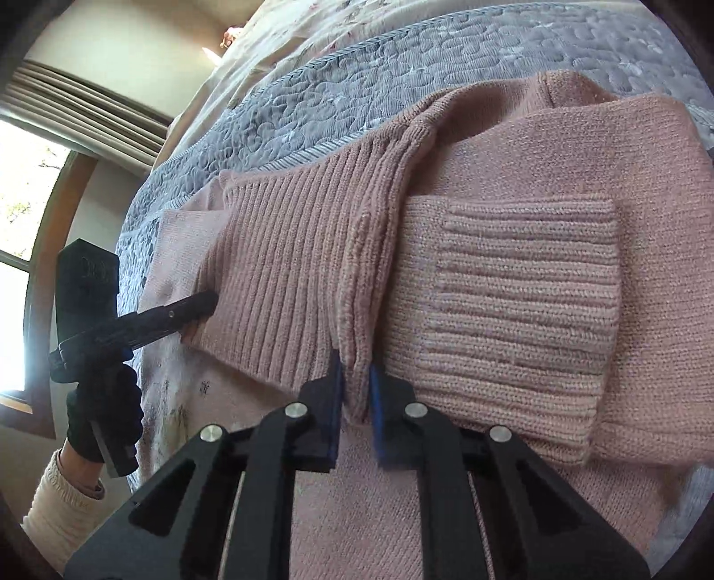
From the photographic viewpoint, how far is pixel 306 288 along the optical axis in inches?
5.28

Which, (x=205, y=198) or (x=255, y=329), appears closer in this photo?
(x=255, y=329)

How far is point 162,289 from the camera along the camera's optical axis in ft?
0.833

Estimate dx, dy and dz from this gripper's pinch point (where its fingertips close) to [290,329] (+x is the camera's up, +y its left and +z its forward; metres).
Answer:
(0.019, 0.034, 0.003)

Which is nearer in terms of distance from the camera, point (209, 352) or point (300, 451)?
point (300, 451)

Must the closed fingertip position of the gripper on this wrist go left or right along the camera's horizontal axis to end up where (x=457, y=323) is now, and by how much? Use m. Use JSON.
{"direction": "right", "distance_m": 0.035}

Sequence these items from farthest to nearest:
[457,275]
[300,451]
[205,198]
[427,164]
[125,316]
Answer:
[205,198]
[125,316]
[427,164]
[457,275]
[300,451]

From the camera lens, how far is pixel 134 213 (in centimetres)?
50.2

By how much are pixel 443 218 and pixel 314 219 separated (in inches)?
2.72

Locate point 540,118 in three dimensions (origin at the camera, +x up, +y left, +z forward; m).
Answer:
(0.078, -0.082, 0.083)

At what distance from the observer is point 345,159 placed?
0.144 meters

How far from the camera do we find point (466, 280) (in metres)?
0.096

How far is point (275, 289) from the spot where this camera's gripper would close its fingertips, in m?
0.063

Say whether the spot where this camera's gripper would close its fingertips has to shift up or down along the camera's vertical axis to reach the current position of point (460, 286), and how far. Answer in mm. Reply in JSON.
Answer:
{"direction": "up", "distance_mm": 39}

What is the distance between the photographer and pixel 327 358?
11.6cm

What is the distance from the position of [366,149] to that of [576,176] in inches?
4.18

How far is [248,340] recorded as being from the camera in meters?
0.148

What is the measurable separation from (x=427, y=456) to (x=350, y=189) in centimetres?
12.1

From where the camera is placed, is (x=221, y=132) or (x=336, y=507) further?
(x=221, y=132)

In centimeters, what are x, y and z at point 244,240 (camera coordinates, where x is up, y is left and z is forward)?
(3.7, 7.9, 17.9)

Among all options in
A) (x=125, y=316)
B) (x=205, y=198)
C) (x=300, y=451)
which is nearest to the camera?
(x=300, y=451)

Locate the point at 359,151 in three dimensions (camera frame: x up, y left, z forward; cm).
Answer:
(7.9, -0.1, 13.9)

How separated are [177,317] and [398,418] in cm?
17.9

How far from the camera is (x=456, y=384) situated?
0.089 meters

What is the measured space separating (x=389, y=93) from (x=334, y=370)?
211 mm

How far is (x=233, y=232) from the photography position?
0.187m

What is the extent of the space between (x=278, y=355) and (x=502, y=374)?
103 millimetres
